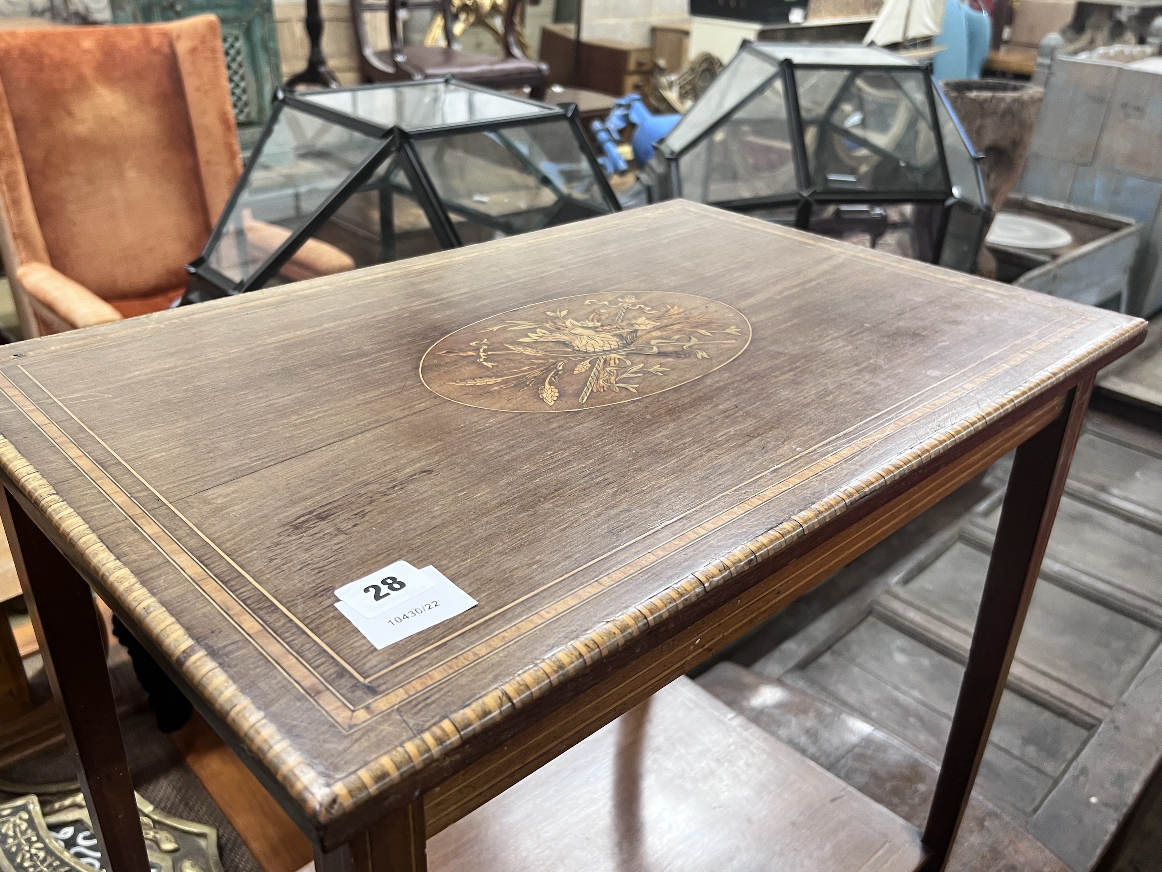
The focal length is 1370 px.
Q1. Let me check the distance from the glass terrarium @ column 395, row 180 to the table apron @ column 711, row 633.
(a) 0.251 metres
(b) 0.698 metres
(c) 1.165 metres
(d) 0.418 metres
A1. (b)

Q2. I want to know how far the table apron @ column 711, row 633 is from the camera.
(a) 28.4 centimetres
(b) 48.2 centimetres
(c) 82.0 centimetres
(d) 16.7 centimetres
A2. (c)

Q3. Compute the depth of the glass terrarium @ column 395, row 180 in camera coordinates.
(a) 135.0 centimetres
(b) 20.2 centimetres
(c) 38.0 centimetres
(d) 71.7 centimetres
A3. (a)

